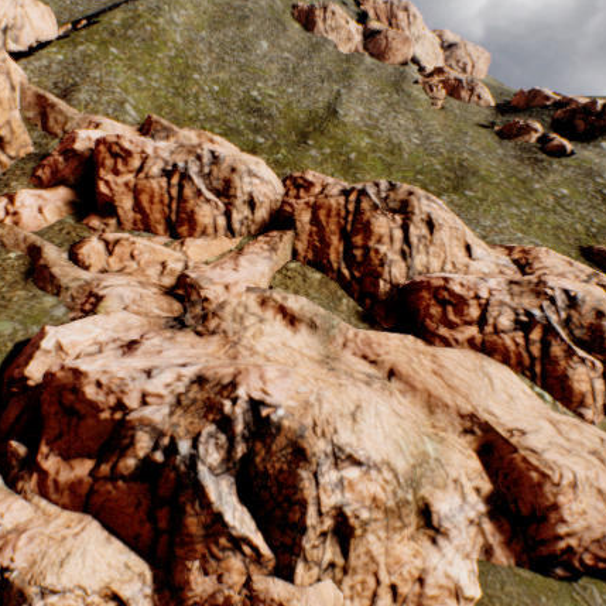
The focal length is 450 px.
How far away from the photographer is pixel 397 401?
1072 inches

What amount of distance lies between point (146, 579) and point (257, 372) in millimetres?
8948

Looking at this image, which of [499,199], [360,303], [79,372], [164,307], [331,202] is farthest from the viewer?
[499,199]

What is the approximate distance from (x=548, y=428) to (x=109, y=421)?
23.6 m

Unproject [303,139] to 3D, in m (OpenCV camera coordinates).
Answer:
(-0.09, -21.75, 58.17)

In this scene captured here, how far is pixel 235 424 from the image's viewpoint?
1927 cm

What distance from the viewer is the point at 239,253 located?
37850 mm

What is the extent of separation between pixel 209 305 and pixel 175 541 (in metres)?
14.7

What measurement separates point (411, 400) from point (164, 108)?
4826 centimetres

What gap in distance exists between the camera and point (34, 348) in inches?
967

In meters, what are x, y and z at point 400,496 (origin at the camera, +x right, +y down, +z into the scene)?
(4.09, 8.16, 20.35)

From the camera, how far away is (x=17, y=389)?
23.0 metres

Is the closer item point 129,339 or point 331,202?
point 129,339

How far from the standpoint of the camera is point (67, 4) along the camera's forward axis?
231 ft

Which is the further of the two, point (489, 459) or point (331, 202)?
point (331, 202)

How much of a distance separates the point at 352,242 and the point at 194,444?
24.3 meters

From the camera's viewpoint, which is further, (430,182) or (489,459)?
(430,182)

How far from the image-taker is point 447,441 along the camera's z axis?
25094 millimetres

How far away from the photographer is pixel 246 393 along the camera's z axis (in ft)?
65.4

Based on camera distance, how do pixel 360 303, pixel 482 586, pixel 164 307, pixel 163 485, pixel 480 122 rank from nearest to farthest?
pixel 163 485, pixel 482 586, pixel 164 307, pixel 360 303, pixel 480 122

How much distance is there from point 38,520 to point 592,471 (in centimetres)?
2554

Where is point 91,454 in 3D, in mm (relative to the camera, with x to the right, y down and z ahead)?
(-9193, 6462, 19576)

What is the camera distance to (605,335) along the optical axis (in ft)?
108
